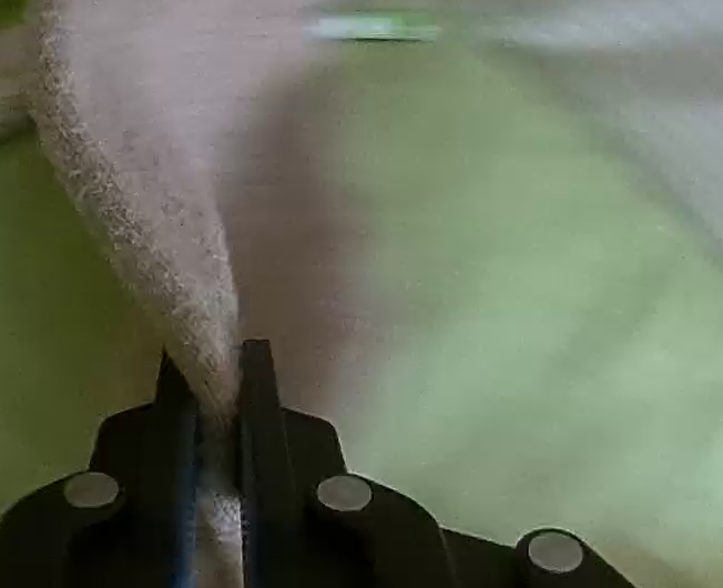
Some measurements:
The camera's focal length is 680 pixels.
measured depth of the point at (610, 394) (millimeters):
235
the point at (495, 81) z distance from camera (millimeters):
227
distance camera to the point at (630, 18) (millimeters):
196
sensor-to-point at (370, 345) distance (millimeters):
207
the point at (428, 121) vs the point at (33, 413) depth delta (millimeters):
57
